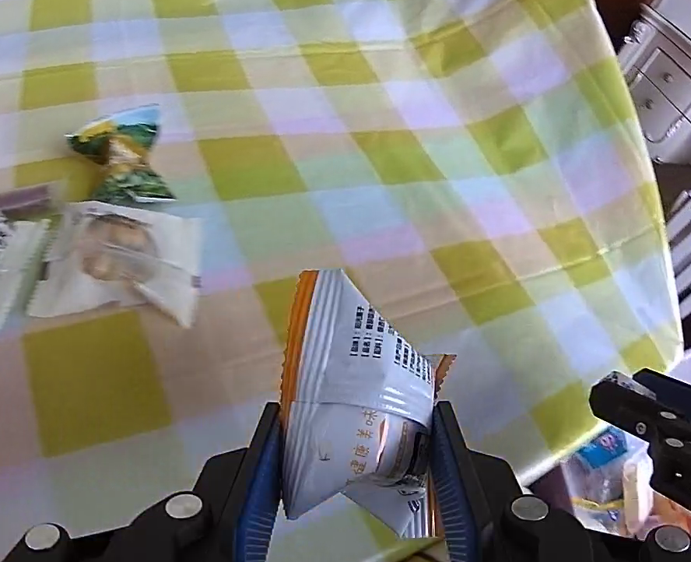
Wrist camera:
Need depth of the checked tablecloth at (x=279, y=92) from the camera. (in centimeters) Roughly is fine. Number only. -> 34
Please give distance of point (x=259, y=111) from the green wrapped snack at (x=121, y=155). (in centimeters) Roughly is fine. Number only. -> 13
